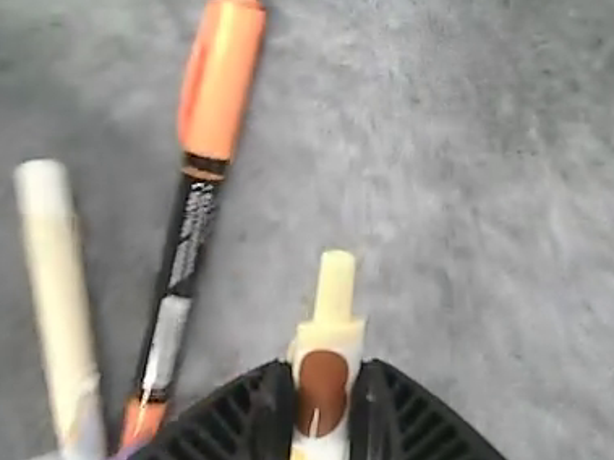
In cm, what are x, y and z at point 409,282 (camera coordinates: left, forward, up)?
(-3.0, 21.0, -1.5)

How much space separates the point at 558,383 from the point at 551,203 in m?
0.053

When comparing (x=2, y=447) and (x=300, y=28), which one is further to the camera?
(x=2, y=447)

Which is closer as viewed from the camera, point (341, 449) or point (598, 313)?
point (341, 449)

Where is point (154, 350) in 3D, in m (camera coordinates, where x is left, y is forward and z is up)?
(0.044, 0.218, -0.036)

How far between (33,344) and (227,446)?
0.461 feet

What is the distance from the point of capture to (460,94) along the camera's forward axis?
7.89 inches

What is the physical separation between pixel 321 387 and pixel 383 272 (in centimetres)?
8.5

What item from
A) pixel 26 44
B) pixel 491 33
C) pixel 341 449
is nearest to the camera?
pixel 341 449

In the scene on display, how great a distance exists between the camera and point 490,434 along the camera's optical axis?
211 millimetres

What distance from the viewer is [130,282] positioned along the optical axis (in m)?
0.224

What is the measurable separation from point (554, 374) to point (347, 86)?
0.335ft

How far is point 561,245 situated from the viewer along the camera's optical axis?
0.201 m

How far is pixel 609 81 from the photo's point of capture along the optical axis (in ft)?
0.635

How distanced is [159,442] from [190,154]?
11.2 centimetres

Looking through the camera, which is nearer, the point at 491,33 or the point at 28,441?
the point at 491,33

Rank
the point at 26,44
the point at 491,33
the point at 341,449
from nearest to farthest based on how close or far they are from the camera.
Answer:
the point at 341,449
the point at 491,33
the point at 26,44

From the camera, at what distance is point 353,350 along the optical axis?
133 millimetres

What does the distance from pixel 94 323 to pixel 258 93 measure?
0.086 m

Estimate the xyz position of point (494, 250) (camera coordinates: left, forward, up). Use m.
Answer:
(-0.054, 0.204, -0.006)

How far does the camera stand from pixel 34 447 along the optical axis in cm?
23.6

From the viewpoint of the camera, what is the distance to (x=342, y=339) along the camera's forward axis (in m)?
0.132

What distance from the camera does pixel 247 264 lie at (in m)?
0.217
